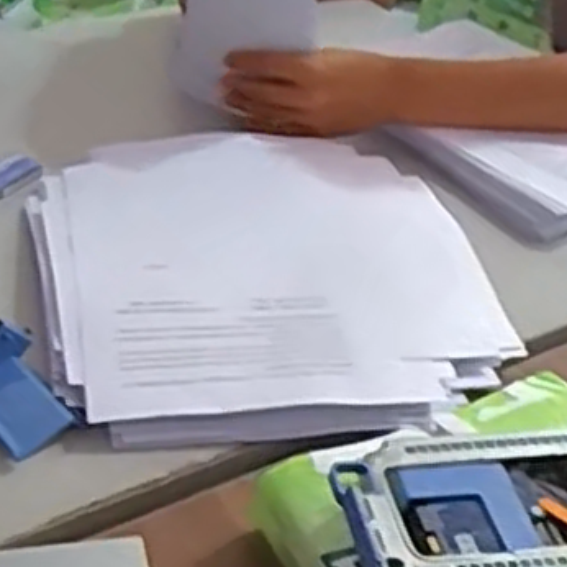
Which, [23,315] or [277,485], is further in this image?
[23,315]

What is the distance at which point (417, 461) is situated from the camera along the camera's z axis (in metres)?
0.57

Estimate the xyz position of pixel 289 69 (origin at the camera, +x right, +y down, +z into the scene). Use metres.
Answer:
(0.003, -0.182, 0.934)

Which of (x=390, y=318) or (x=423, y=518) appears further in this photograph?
(x=390, y=318)

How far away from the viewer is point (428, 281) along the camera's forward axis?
0.82 m

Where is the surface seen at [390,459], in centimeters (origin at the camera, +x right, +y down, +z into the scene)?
(5.4, 9.1, 56.5)

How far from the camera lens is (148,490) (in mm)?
668

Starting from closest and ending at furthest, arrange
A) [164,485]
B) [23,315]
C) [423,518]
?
1. [423,518]
2. [164,485]
3. [23,315]

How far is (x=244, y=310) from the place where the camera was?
2.478 ft

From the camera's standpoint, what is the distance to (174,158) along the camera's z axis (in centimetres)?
88.5

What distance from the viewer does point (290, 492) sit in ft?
2.00

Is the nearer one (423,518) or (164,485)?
(423,518)

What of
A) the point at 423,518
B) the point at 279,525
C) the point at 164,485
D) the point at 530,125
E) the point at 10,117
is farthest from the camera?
the point at 530,125

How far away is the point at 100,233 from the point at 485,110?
388 millimetres

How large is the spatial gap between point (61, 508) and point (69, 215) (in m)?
0.27

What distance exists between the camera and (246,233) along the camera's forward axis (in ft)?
2.62

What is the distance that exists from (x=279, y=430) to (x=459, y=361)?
0.14m

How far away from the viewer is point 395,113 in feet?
3.22

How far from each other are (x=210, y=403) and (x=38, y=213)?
0.26 metres

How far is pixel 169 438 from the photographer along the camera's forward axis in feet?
2.24

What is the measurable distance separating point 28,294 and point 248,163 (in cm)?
20.8

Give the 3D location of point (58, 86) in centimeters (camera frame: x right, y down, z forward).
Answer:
(-22.8, -20.0, 108.2)

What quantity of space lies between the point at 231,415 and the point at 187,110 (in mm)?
472
